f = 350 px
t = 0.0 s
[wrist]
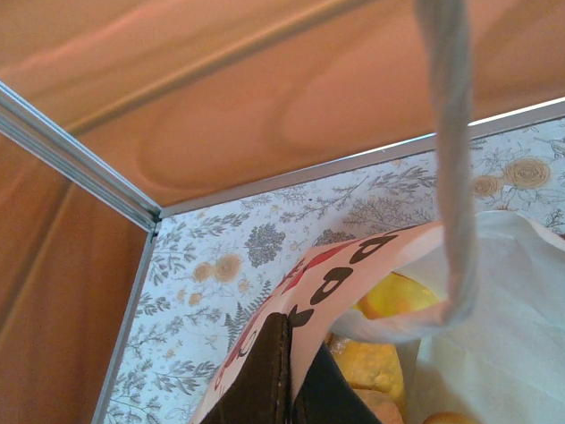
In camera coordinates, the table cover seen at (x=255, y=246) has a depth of 46.0 cm.
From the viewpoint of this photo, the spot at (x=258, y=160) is 51.8 cm away.
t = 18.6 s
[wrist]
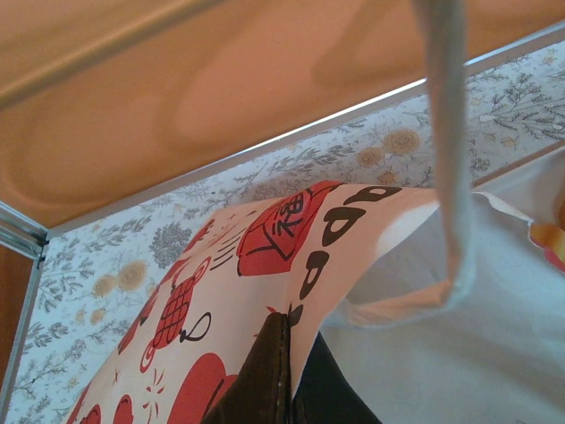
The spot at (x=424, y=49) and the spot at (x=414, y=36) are 2.4 cm apart.
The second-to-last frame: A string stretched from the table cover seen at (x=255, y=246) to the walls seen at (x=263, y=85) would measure 20.2 cm.
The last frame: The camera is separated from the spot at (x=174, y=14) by 35.3 cm.
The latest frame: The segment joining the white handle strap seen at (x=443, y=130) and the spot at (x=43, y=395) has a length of 52.3 cm.
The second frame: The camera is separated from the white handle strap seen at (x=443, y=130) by 38.7 cm.
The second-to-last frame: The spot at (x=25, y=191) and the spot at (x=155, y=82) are 23.5 cm apart.
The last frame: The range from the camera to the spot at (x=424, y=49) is 43.5 cm.
